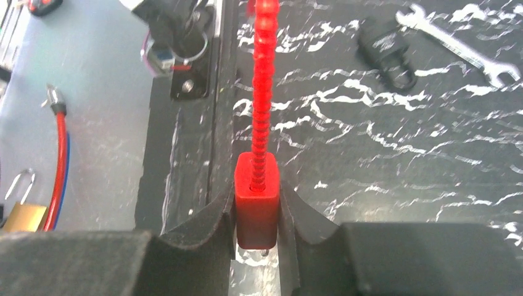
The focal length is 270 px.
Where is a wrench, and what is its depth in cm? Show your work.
Location: (462, 46)
Opposite edges: (406, 14), (500, 73)
Span in pixels = √((500 − 406)² + (73 − 14)²) = 111 px
Physical span ≈ 15.1 cm
Depth = focal length × physical span / span in pixels = 270 × 15.1 / 111 = 36.7 cm
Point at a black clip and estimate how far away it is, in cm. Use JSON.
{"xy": [385, 49], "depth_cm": 37.3}
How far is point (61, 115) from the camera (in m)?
0.507
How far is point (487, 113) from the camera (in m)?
0.340
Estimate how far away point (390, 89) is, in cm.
38.0
